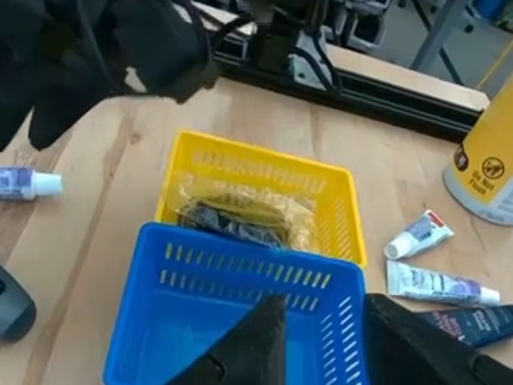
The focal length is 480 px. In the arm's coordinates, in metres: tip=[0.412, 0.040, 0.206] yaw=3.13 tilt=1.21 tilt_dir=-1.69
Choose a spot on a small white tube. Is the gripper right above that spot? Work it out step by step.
Small white tube: pixel (426, 233)
Spot straight below the gripper: below the picture
Offset right in the picture ≈ 0.187 m
Offset up in the picture ≈ 0.270 m
Picture right, in the arm's axes = (cos(yaw), sin(yaw)) = (cos(3.13), sin(3.13)) = (-1.000, 0.012)
Picture up, in the arm's axes = (-sin(yaw), cos(yaw)) = (-0.012, -1.000)
Move = offset right * picture right + offset up * picture up = 0.187 * (-1.000, 0.012) + 0.270 * (-0.012, -1.000) = (-0.190, -0.268) m
Goal = tip + move = (0.412, 0.040) + (-0.190, -0.268) = (0.222, -0.228) m
Distance to move = sqrt((-0.190)^2 + (-0.268)^2) = 0.329 m
Lined up (within 0.02 m)? 0.329 >= 0.02, so no
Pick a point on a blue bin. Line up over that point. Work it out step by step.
Blue bin: pixel (201, 278)
Spot straight below the gripper: below the picture
Offset right in the picture ≈ -0.019 m
Offset up in the picture ≈ 0.157 m
Picture right, in the arm's axes = (cos(yaw), sin(yaw)) = (cos(3.13), sin(3.13)) = (-1.000, 0.012)
Picture up, in the arm's axes = (-sin(yaw), cos(yaw)) = (-0.012, -1.000)
Move = offset right * picture right + offset up * picture up = -0.019 * (-1.000, 0.012) + 0.157 * (-0.012, -1.000) = (0.017, -0.157) m
Goal = tip + move = (0.412, 0.040) + (0.017, -0.157) = (0.429, -0.117) m
Distance to move = sqrt(0.017^2 + (-0.157)^2) = 0.158 m
Lined up already (within 0.02 m)? 0.158 >= 0.02, so no
